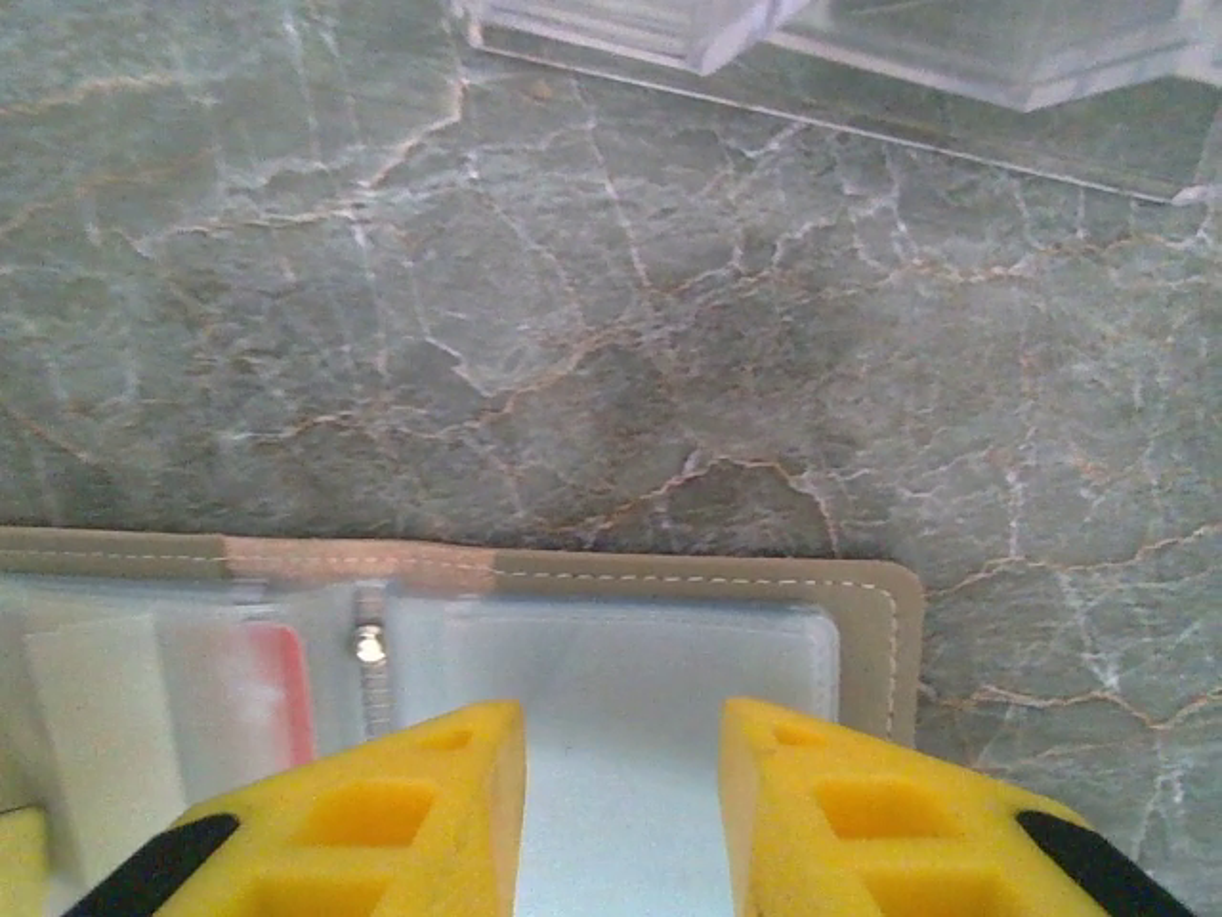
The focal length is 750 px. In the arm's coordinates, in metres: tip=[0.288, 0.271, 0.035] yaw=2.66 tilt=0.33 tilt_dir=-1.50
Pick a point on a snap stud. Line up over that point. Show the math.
Snap stud: at (367, 648)
Where the gripper would land: (642, 669)
Error right in the image ≈ -0.042 m
Error up in the image ≈ 0.001 m
Image right, in the arm's axes = (cos(yaw), sin(yaw)) = (cos(2.66), sin(2.66)) = (-0.886, 0.463)
Image up, in the arm's axes = (-sin(yaw), cos(yaw)) = (-0.463, -0.886)
Move = error right · image right + error up · image up = -0.042 · (-0.886, 0.463) + 0.001 · (-0.463, -0.886) = (0.037, -0.020) m
Goal = tip + move = (0.288, 0.271) + (0.037, -0.020) = (0.325, 0.251) m
Length of the move = √(0.037² + (-0.020)²) = 0.042 m
Already lined up (within 0.02 m)? 0.042 ≥ 0.02, so no
